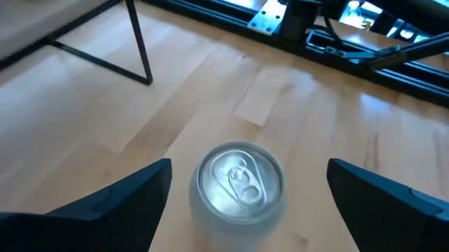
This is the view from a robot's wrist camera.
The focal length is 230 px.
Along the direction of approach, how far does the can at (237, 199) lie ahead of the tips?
0.018 meters
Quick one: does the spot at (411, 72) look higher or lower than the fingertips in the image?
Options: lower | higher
higher
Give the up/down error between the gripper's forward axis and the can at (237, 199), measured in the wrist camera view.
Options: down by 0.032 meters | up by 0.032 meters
down by 0.032 meters
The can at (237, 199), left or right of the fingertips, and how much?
left by 0.004 meters
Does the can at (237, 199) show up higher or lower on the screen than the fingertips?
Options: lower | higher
lower
